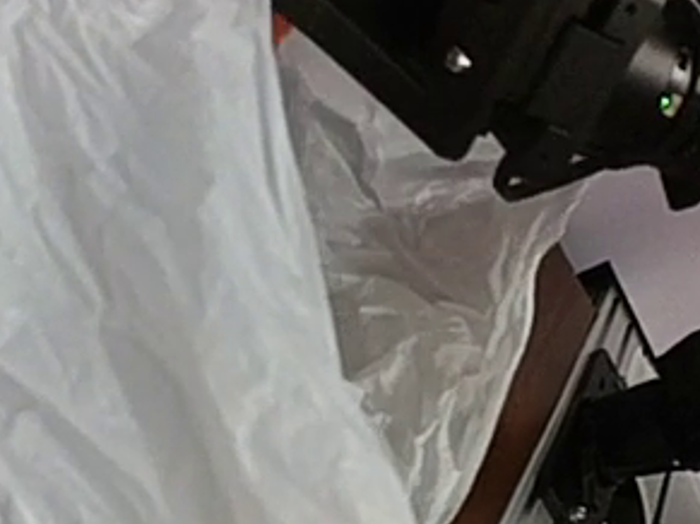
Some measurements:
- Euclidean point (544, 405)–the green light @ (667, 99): 361 millimetres.
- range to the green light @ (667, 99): 216 millimetres.
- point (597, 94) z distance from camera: 194 millimetres.
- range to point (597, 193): 723 millimetres.
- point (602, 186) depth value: 718 millimetres.
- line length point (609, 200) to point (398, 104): 575 millimetres.
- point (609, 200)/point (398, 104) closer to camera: Point (398, 104).
